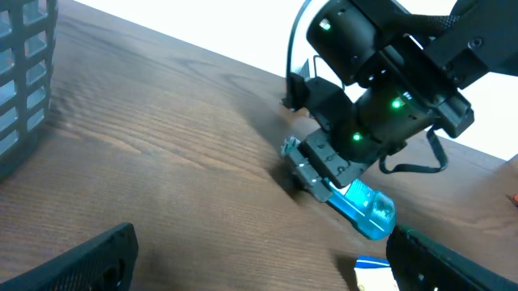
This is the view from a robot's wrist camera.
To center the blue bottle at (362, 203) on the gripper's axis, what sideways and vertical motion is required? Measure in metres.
0.121 metres right and 0.126 metres down

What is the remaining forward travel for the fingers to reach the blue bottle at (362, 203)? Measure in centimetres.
18.0 centimetres

